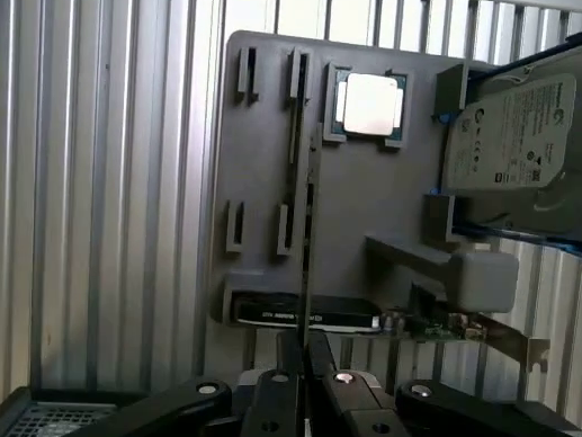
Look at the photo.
Estimate the real-world distance between the surface at (x=287, y=65) and the surface at (x=30, y=401). No need to be exact. Reply in plain English. -> The 3D distance between the surface at (x=287, y=65) and the surface at (x=30, y=401) comes to 12 inches.
From this vantage point, how far off is the surface at (x=116, y=83)? No need to be exact. Reply in plain English. -> The distance from the camera to the surface at (x=116, y=83) is 12 inches.
the surface at (x=30, y=401) further from lens than the surface at (x=489, y=258) -> Yes
The surface at (x=27, y=212) is how far from the camera? No need to be exact. Reply in plain English. -> The surface at (x=27, y=212) sits 12 inches from the camera.
Tell me the distance between the camera and the surface at (x=287, y=65). No need to be exact. Reply in plain English. -> Relative to the camera, the surface at (x=287, y=65) sits at a depth of 13 inches.
Please identify which of the surface at (x=417, y=61) and the surface at (x=435, y=256) is nearest the camera. Reply in plain English. -> Measured from the camera, the closer of the surface at (x=417, y=61) and the surface at (x=435, y=256) is the surface at (x=435, y=256).
